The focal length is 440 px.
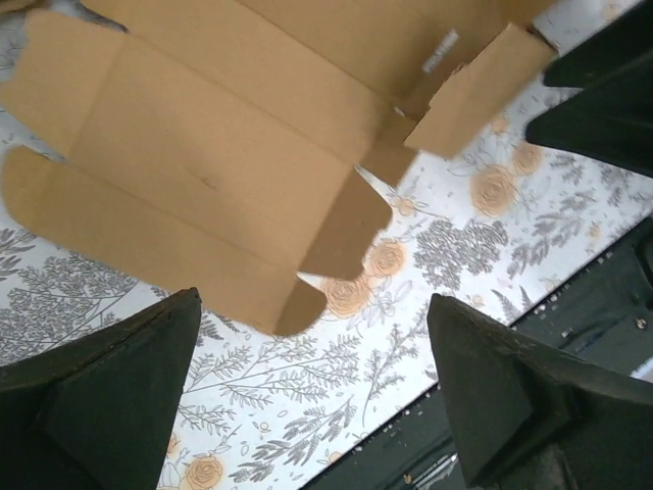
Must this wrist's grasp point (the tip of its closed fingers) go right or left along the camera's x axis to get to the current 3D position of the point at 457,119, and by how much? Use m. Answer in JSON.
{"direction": "right", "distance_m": 0.086}

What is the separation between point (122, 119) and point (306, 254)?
155 mm

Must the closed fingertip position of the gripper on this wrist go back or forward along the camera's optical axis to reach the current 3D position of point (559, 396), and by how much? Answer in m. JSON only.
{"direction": "back", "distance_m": 0.080}

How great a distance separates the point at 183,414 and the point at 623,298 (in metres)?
0.397

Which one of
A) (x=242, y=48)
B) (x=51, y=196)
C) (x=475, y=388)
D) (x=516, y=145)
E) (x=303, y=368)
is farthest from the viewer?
(x=516, y=145)

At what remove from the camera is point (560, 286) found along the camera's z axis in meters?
0.392

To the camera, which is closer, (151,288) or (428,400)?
(151,288)

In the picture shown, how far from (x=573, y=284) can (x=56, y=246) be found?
1.358 feet

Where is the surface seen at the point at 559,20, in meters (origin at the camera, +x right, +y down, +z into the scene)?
(0.190, -0.183, 0.360)

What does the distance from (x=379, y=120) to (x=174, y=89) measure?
0.146 m

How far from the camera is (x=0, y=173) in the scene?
10.66 inches

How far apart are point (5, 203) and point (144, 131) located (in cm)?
9.8

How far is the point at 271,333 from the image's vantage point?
0.328 meters

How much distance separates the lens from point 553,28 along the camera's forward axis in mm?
360

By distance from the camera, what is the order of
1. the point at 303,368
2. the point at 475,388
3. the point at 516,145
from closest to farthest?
the point at 475,388 < the point at 303,368 < the point at 516,145

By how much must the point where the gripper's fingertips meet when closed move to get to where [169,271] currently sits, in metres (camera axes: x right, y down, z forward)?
(-0.104, -0.002, 0.155)

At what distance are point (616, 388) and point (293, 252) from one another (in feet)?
0.870

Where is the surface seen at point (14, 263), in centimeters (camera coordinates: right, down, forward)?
(-20.3, 1.2, 27.9)

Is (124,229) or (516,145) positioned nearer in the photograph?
(124,229)

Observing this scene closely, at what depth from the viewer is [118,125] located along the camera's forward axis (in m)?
0.285

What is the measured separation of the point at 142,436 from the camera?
0.337 ft

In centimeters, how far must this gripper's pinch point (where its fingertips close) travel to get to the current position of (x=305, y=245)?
17.9

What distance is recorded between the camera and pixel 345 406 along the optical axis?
0.350 meters

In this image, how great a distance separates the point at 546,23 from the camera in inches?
14.08

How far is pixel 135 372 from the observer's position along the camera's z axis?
0.324ft

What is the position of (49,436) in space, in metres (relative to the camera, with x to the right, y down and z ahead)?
(-0.044, 0.030, 0.067)
